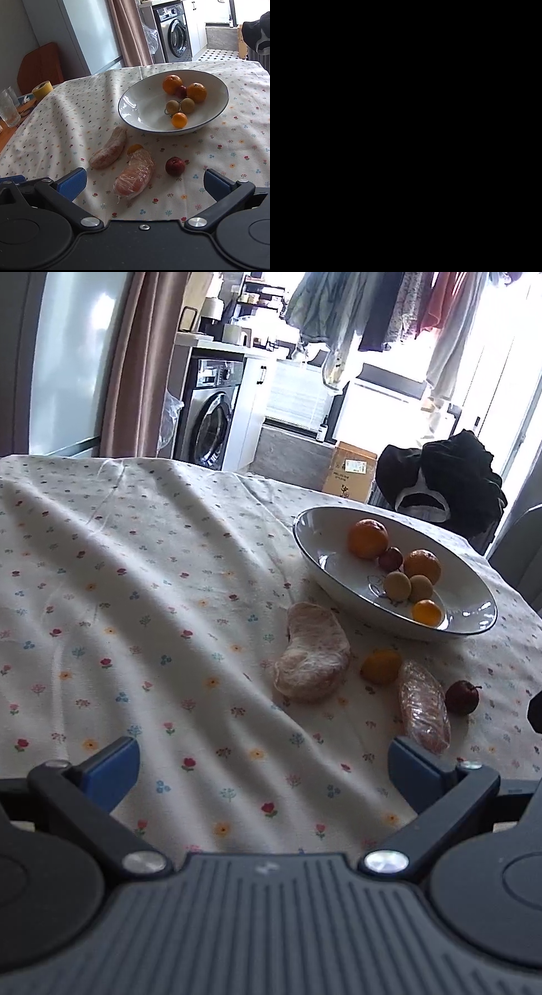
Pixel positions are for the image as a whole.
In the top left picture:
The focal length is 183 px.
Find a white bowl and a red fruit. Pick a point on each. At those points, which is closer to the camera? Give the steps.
White bowl: at (139, 109), depth: about 36.7 cm
Red fruit: at (175, 165), depth: about 23.4 cm
Comparison: 23.4 < 36.7
Answer: red fruit
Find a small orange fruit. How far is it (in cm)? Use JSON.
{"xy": [135, 148], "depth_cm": 27.7}
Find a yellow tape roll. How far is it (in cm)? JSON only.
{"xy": [42, 88], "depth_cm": 57.6}
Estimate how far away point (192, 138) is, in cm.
28.6
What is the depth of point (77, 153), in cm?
31.1
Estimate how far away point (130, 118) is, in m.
0.321
